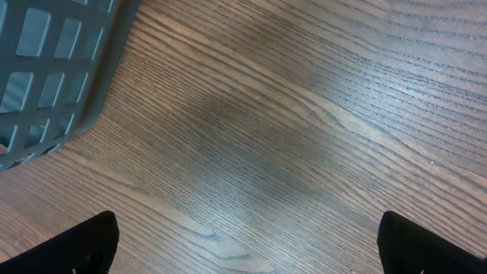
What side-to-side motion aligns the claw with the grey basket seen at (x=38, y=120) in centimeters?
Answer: Left: 14.7cm.
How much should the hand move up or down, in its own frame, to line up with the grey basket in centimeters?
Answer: Up: 0.6cm.
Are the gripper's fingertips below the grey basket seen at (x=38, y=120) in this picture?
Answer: Yes.
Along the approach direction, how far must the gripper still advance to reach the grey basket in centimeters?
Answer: 9.1cm.
